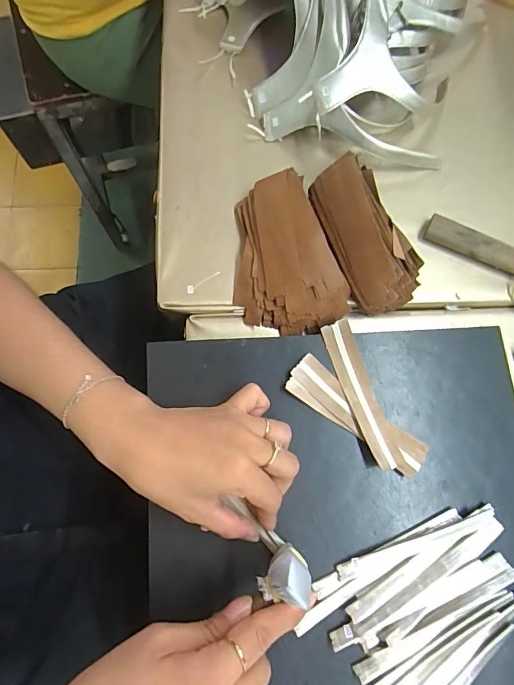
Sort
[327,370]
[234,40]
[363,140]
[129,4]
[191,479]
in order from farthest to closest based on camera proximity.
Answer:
[129,4] > [234,40] > [363,140] > [327,370] > [191,479]

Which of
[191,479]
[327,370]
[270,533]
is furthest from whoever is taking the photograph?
[327,370]

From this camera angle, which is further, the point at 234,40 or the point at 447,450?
the point at 234,40

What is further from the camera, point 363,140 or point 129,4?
point 129,4

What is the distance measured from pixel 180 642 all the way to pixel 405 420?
0.720 feet

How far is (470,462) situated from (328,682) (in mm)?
189

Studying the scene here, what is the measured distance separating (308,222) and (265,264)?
0.165 ft

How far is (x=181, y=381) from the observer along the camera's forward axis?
330 mm

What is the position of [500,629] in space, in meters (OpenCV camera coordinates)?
(0.173, 0.204, 0.288)

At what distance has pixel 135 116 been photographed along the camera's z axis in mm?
730

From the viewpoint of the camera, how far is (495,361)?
34.2 cm

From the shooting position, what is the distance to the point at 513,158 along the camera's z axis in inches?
16.42

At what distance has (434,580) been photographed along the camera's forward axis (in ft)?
0.957

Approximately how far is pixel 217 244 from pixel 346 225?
0.117 metres

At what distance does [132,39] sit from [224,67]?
0.803ft

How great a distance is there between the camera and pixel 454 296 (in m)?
0.382

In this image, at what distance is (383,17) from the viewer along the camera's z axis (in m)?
0.370

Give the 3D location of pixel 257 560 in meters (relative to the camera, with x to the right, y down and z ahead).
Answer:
(0.001, 0.160, 0.297)

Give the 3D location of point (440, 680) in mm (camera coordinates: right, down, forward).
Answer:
(127, 234, 280)

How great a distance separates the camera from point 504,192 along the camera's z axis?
1.331 ft

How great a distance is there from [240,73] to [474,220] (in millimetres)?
284

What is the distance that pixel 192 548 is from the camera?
30.3 centimetres

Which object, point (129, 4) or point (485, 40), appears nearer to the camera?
point (485, 40)
